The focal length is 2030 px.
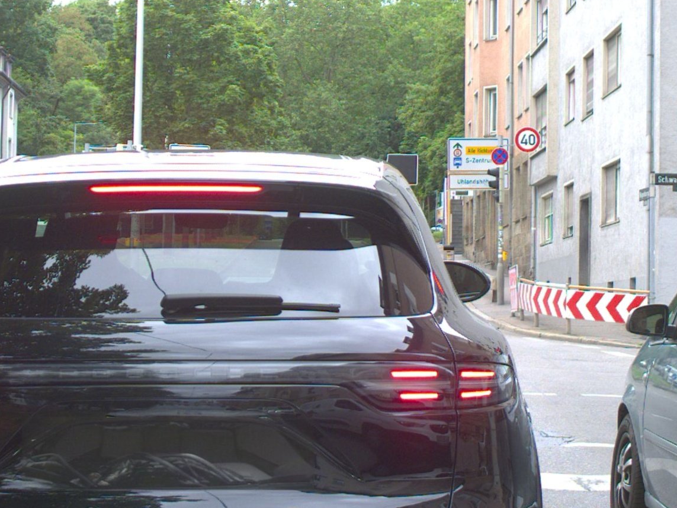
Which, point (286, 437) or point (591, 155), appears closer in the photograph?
point (286, 437)

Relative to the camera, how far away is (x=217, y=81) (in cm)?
6105

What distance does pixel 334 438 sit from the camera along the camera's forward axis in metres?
4.94

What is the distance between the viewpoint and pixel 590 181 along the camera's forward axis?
47.7 metres

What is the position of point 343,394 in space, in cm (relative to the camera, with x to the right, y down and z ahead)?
(1, 34, 491)

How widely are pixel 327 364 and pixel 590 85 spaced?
44.8 meters

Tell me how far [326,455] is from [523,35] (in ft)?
191

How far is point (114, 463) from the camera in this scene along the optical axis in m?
4.85

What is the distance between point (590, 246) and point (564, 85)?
4.85 meters

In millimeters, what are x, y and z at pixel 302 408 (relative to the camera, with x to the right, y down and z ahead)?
(-86, 369, 4900)

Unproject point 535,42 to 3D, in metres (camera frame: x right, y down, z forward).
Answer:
(5.79, -6.18, 59.90)

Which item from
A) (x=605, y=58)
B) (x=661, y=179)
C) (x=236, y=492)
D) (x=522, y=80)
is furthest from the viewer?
(x=522, y=80)

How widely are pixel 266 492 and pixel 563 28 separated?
48.9 metres

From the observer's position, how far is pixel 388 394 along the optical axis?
4.91 metres

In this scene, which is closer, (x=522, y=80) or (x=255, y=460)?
(x=255, y=460)

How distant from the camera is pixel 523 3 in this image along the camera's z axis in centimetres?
6276

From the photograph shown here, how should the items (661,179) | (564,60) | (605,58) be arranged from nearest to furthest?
(661,179), (605,58), (564,60)

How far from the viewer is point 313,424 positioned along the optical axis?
487 cm

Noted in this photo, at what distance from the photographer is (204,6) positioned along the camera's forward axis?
6160cm

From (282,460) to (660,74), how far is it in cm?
3418

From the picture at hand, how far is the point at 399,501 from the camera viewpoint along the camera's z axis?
5.05 meters

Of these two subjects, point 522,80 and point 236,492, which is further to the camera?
point 522,80

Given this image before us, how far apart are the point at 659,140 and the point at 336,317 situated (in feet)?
111
